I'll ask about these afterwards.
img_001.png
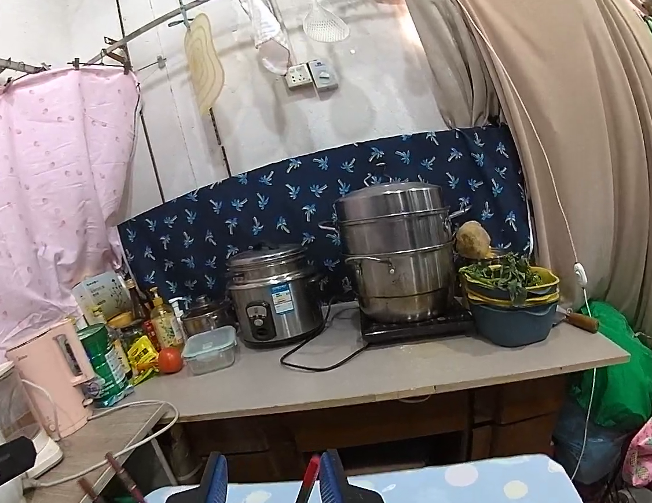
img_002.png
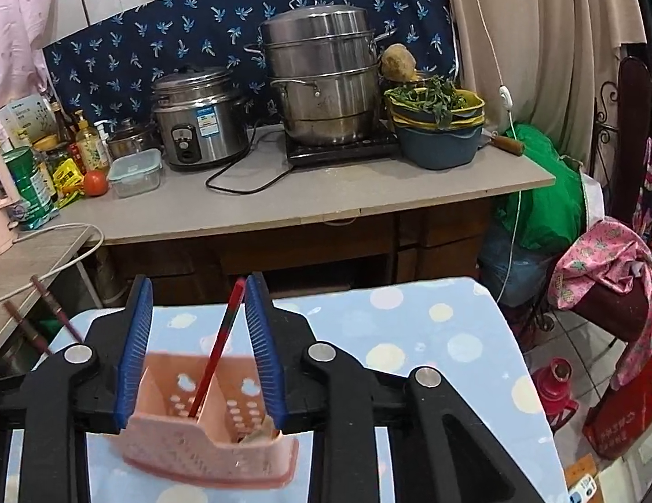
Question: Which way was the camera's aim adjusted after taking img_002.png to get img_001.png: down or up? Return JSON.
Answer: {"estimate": "up"}

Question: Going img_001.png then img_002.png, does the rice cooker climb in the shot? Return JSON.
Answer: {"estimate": "yes"}

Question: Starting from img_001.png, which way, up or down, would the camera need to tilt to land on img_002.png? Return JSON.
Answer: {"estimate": "down"}

